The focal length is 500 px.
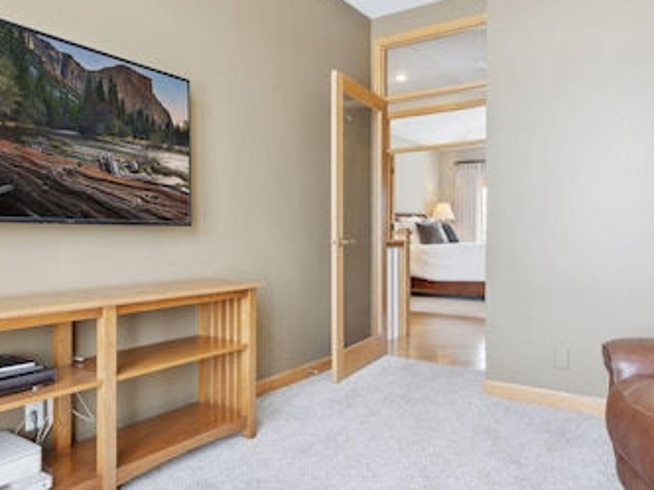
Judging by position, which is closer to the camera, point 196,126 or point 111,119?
point 111,119

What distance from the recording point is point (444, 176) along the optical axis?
9.76m

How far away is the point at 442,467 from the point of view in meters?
2.21

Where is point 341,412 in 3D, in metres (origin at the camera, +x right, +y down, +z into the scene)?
(0.07, 0.91, 2.81)

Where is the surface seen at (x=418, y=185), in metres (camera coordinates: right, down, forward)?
(1.63, -1.11, 9.22)

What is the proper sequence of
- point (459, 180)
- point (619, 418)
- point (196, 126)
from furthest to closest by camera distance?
point (459, 180) → point (196, 126) → point (619, 418)

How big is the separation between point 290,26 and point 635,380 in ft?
8.94

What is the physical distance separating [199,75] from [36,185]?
1133mm

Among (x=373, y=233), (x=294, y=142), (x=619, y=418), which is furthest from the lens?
(x=373, y=233)

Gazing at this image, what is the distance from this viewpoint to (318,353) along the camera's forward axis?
11.7 ft

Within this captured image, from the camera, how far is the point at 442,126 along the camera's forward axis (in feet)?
24.0

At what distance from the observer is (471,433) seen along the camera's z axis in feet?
8.44

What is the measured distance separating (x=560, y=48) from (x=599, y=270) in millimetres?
1286

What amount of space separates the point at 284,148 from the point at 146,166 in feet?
3.68

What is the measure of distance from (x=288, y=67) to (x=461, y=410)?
2.34 meters

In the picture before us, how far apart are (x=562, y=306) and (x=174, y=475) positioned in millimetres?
2242

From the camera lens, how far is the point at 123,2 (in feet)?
7.35

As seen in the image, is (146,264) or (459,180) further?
(459,180)

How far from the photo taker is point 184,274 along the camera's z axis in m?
2.58

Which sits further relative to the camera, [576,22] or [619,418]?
[576,22]

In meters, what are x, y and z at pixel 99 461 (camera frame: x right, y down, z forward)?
(-0.83, 0.78, 1.81)

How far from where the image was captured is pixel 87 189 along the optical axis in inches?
80.7

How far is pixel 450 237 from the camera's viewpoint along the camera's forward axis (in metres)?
8.42
